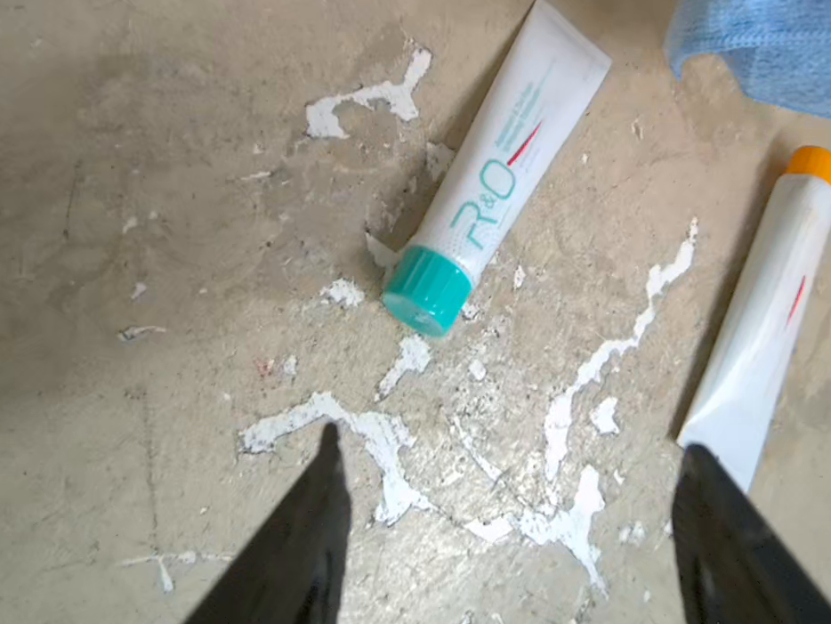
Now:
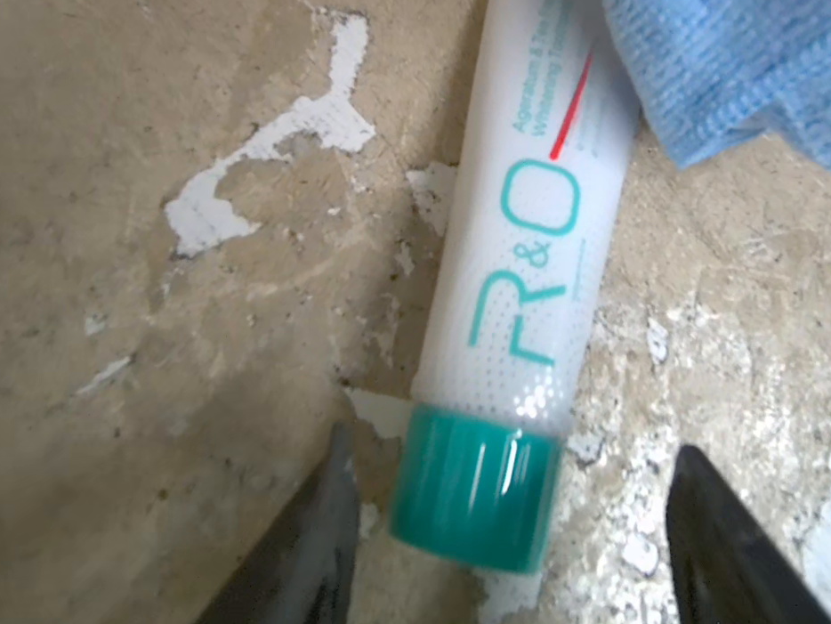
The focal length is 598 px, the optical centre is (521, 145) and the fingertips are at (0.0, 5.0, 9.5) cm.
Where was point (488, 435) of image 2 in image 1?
[447, 267]
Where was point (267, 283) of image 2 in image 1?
[344, 166]
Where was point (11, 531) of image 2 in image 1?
[194, 230]
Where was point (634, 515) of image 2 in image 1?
[481, 351]
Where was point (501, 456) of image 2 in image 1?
[449, 277]
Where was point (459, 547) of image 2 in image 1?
[412, 316]
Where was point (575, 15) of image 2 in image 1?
[539, 101]
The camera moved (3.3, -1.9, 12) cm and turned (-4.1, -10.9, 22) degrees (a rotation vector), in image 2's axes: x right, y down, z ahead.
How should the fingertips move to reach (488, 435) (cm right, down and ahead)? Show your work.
Match in image 1: (447, 267)
Lens distortion: small
With the camera's turn undone = (447, 267) rotated by (4.1, 10.9, -22) degrees = (601, 221)
Disparity in y = 221 - 435 = -214 px
Pixels from centre = 221 - 145 = 76 px
Depth = (focal length * move down - pixels from centre * move ahead) / disparity = (598 * (-1.9) - 76 * 12) / (-214) = (-1136.2 - 912) / (-214) = -2048.2 / (-214) = 9.6 cm
Right of the camera ~ -0.5 cm
Down from the camera ~ 4.3 cm
Offset = (right, down, depth) - fingertips = (-0.5, 4.3, 9.6) - (0.0, 5.0, 9.5) = (-0.5, -0.7, 0.1) cm
Between the fingers? yes
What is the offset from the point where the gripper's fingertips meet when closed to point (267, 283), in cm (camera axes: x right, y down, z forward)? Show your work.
Match in image 1: (344, 166)
Lens distortion: small
With the camera's turn undone = (344, 166) rotated by (4.1, 10.9, -22) degrees = (472, 165)
Disparity in x = 472 - 267 = 205 px
Pixels from centre = 472 - 521 = -49 px
Depth = (focal length * move right - pixels from centre * move ahead) / disparity = (598 * 3.3 - (-49) * 12) / 205 = (1973.4 - (-588)) / 205 = 2561.4 / 205 = 12.5 cm
Right of the camera ~ -5.3 cm
Down from the camera ~ 2.7 cm
Offset = (right, down, depth) - fingertips = (-5.3, 2.7, 12.5) - (0.0, 5.0, 9.5) = (-5.3, -2.3, 3.0) cm
Between the fingers? no
